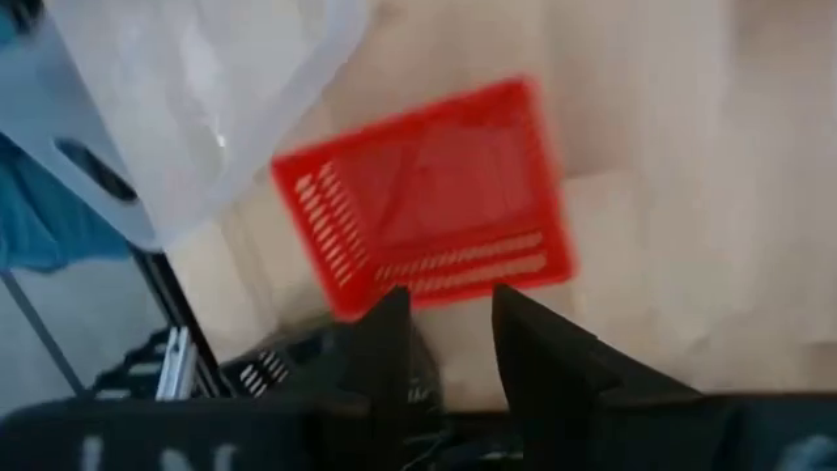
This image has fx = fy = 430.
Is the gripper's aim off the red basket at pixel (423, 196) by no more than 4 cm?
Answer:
Yes
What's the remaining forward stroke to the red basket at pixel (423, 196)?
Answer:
18.0 cm
